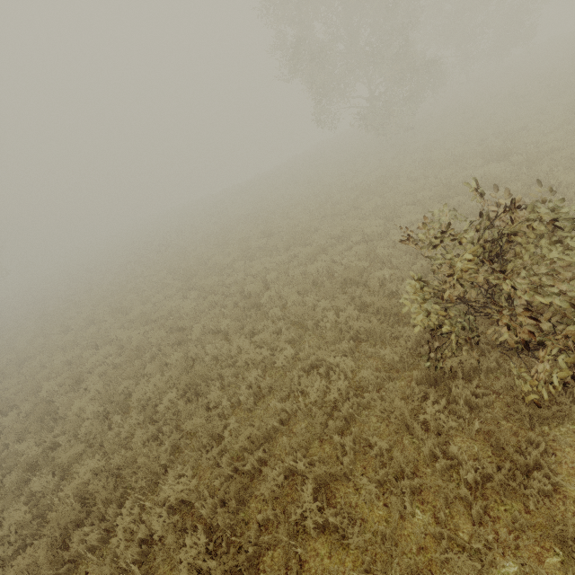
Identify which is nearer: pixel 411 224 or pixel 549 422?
pixel 549 422

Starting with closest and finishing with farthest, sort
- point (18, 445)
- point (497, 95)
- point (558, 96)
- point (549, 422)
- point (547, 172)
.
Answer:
point (549, 422)
point (18, 445)
point (547, 172)
point (558, 96)
point (497, 95)

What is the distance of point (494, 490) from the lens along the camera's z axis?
3695 mm

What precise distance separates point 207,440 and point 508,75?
34.5m

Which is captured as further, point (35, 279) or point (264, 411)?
point (35, 279)

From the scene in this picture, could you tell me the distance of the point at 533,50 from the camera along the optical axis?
29875 millimetres

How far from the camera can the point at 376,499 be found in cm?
405

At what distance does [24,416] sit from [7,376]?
4804mm

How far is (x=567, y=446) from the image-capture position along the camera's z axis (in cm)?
376

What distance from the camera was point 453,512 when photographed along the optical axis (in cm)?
368

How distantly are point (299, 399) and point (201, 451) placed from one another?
239 cm

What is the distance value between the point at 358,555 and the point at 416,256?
729 cm

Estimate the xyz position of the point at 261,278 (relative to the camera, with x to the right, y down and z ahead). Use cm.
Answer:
(-99, -37, 1116)

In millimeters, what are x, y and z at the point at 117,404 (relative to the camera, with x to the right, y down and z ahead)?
(-4936, 3399, 8336)

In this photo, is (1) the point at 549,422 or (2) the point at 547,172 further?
(2) the point at 547,172

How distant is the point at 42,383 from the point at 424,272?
540 inches

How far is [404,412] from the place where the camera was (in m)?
4.50

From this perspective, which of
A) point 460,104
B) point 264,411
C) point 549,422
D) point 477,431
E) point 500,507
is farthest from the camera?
point 460,104

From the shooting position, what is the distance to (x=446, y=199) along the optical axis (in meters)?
10.4

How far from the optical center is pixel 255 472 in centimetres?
514

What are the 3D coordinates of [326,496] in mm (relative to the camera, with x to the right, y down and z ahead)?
(594, 3176, 4371)
